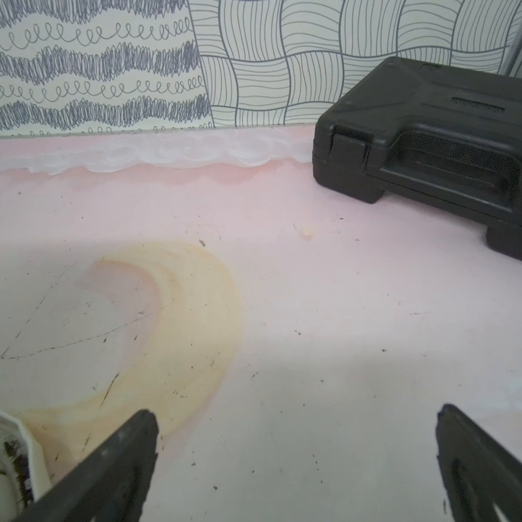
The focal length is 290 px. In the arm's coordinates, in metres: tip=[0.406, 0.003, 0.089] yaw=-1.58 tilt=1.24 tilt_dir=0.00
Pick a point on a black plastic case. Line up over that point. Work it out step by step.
Black plastic case: pixel (479, 167)
Where the gripper would land: (295, 472)
Error right in the picture ≈ 0.142 m
Error up in the picture ≈ 0.175 m
Picture right, in the arm's axes = (cos(yaw), sin(yaw)) = (cos(-1.58), sin(-1.58)) = (-0.009, -1.000)
Picture up, in the arm's axes = (-sin(yaw), cos(yaw)) = (1.000, -0.009)
Move = error right * picture right + error up * picture up = 0.142 * (-0.009, -1.000) + 0.175 * (1.000, -0.009) = (0.174, -0.144) m
Goal = tip + move = (0.406, 0.003) + (0.174, -0.144) = (0.580, -0.141) m
Length of the move = sqrt(0.174^2 + (-0.144)^2) = 0.226 m
Lined up before moving (within 0.02 m)? 0.226 >= 0.02, so no
